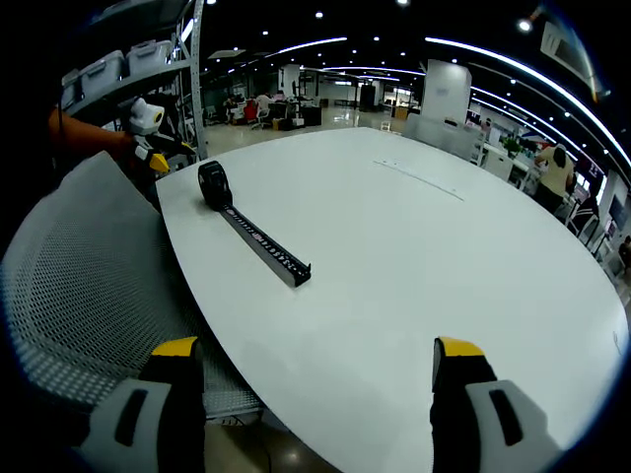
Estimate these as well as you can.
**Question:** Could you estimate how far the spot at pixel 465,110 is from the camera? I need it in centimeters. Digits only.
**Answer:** 316.2

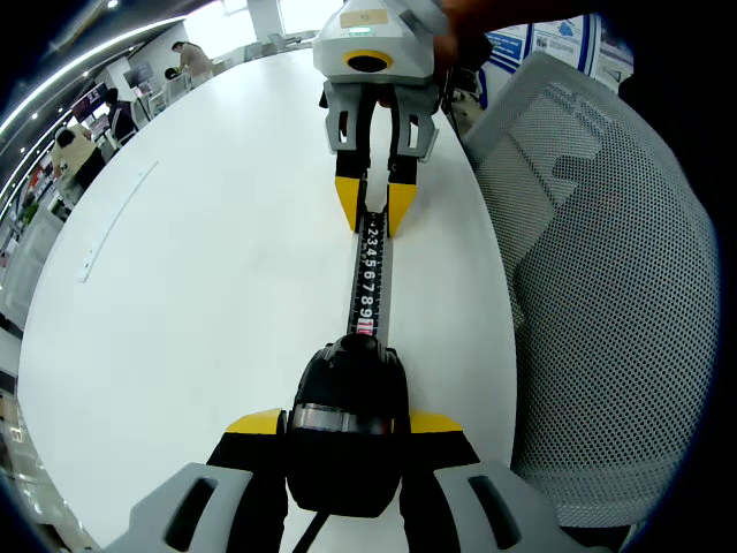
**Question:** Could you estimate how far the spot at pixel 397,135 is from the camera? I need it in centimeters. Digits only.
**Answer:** 15.5

